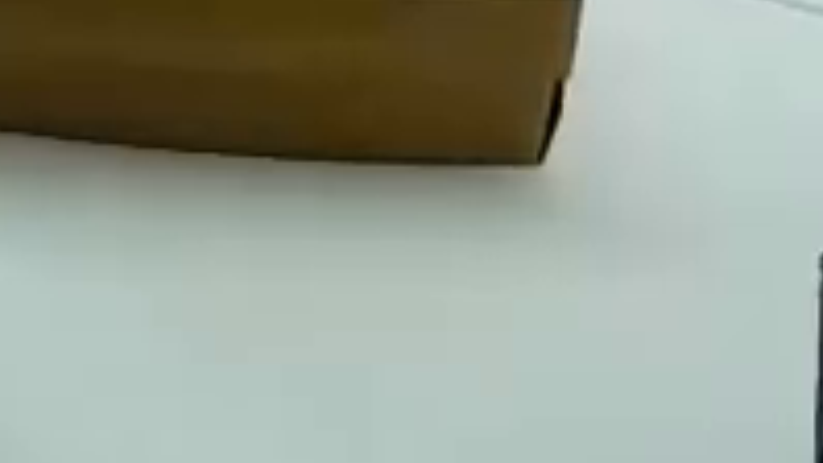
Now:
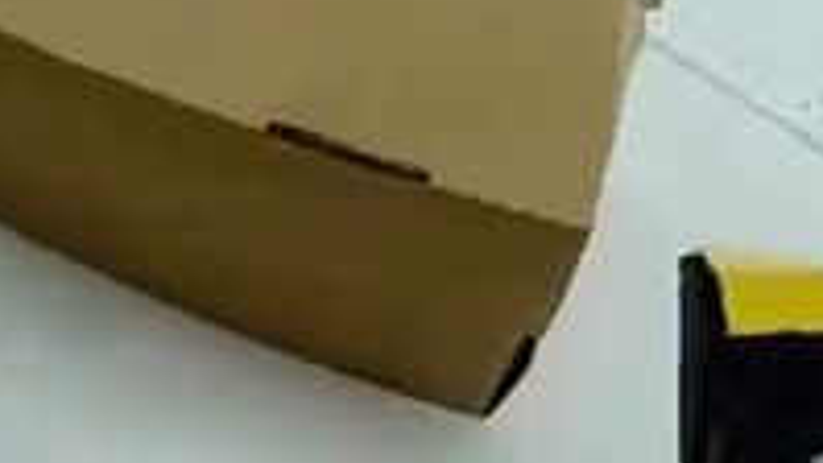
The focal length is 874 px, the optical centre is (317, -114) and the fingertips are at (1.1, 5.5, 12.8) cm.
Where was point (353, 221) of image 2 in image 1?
[439, 34]
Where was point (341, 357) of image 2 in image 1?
[428, 154]
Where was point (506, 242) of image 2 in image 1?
[537, 17]
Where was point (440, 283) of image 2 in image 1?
[499, 62]
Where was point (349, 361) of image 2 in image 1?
[435, 154]
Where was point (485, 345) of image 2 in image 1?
[533, 98]
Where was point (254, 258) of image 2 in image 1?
[369, 90]
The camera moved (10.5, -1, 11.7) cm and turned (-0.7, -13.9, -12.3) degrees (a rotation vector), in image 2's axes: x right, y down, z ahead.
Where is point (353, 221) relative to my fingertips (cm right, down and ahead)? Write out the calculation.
Same point in image 1: (439, 34)
Lens distortion: significant, but it mostly cancels in the depth
With the camera's turn undone = (439, 34) rotated by (0.7, 13.9, 12.3) degrees = (629, 79)
Disparity in x = 629 - 353 = 276 px
Pixels from centre = 629 - 317 = 312 px
Depth = (focal length · move right - pixels from centre · move ahead) / disparity = (874 · 10.5 - 312 · 11.7) / 276 = (9177 - 3650.4) / 276 = 5526.6 / 276 = 20.0 cm
Right of the camera ≈ 0.9 cm
Down from the camera ≈ 8.1 cm
Offset = (right, down, depth) - fingertips = (0.9, 8.1, 20.0) - (1.1, 5.5, 12.8) = (-0.2, 2.6, 7.2) cm
Between the fingers? no
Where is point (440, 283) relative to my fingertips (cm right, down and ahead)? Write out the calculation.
Same point in image 1: (499, 62)
Lens distortion: significant, but it mostly cancels in the depth
With the camera's turn undone = (499, 62) rotated by (0.7, 13.9, 12.3) degrees = (689, 126)
Disparity in x = 689 - 440 = 249 px
Pixels from centre = 689 - 317 = 372 px
Depth = (focal length · move right - pixels from centre · move ahead) / disparity = (874 · 10.5 - 372 · 11.7) / 249 = (9177 - 4352.4) / 249 = 4824.6 / 249 = 19.4 cm
Right of the camera ≈ 3.0 cm
Down from the camera ≈ 9.6 cm
Offset = (right, down, depth) - fingertips = (3.0, 9.6, 19.4) - (1.1, 5.5, 12.8) = (1.9, 4.1, 6.6) cm
Between the fingers? no
